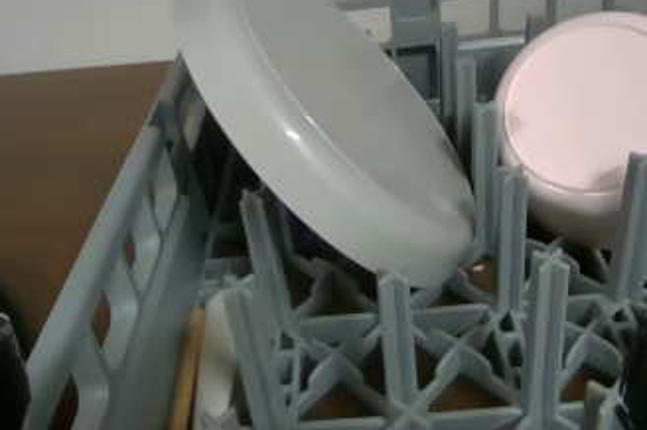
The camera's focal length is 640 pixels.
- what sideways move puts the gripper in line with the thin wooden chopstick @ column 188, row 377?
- Left by 6.0 cm
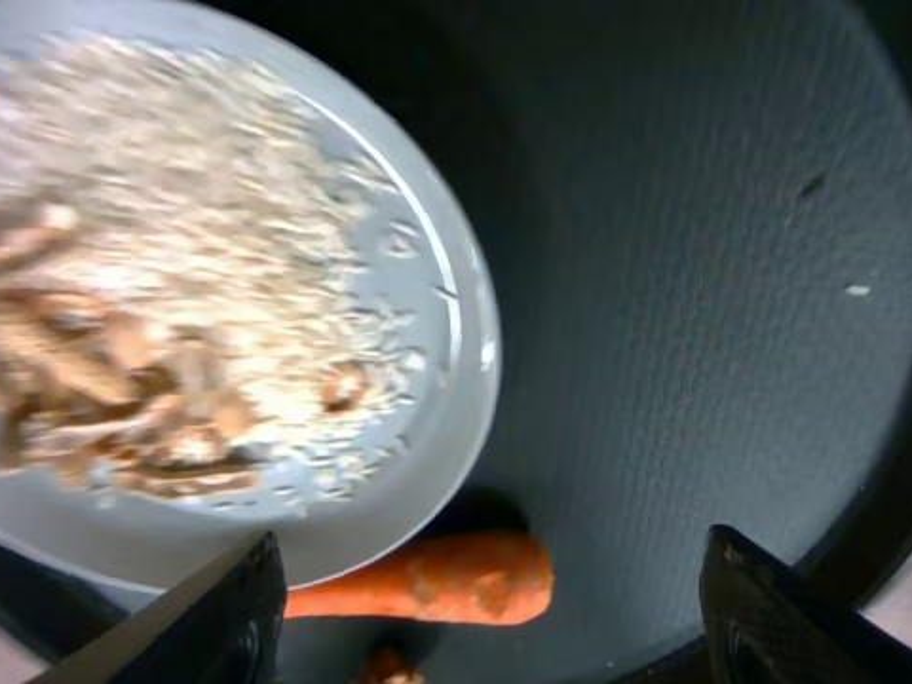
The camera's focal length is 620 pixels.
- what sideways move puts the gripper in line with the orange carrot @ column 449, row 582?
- Left by 1.6 cm
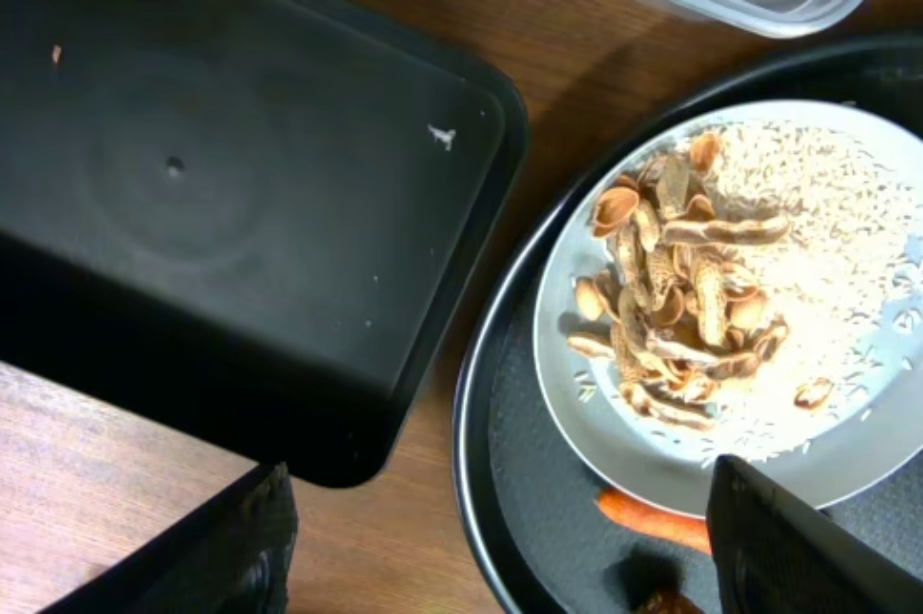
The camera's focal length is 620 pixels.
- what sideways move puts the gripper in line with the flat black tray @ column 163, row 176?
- Left by 14.8 cm
